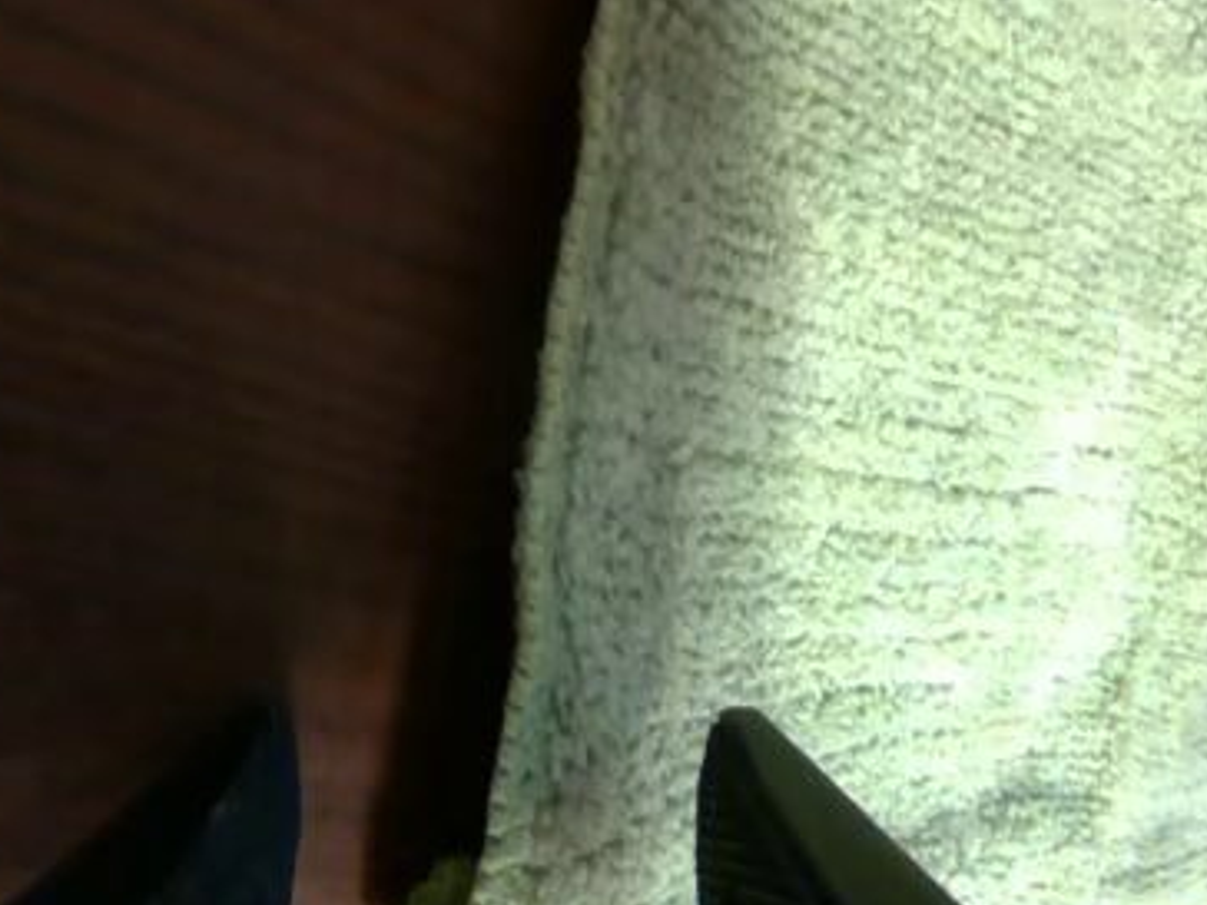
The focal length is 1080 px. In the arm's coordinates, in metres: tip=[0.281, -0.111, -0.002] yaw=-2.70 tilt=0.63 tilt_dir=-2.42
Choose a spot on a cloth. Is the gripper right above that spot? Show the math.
Cloth: pixel (1036, 372)
Going straight down, the gripper lands at: (423, 708)
Error right in the image ≈ 0.092 m
Error up in the image ≈ 0.019 m
Image right, in the arm's axes = (cos(yaw), sin(yaw)) = (cos(-2.70), sin(-2.70)) = (-0.904, -0.427)
Image up, in the arm's axes = (-sin(yaw), cos(yaw)) = (0.427, -0.904)
Move = error right × image right + error up × image up = 0.092 × (-0.904, -0.427) + 0.019 × (0.427, -0.904) = (-0.075, -0.056) m
Target = tip + move = (0.281, -0.111) + (-0.075, -0.056) = (0.206, -0.167) m
Length of the move = √((-0.075)² + (-0.056)²) = 0.094 m
Lined up (within 0.02 m)? 0.094 ≥ 0.02, so no
